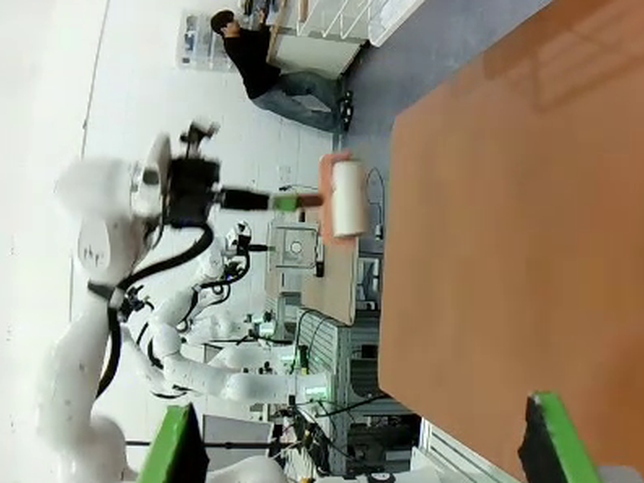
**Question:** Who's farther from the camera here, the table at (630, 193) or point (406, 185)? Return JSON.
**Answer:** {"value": "point (406, 185)"}

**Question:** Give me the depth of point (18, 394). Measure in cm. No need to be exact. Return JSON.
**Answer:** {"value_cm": 357}

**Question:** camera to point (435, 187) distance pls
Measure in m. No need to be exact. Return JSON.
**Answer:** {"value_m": 1.10}

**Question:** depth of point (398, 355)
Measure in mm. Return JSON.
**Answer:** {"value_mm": 1226}

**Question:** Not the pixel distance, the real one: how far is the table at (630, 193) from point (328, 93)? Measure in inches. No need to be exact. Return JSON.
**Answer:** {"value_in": 153}

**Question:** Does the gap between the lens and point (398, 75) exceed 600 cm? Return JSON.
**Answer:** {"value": false}

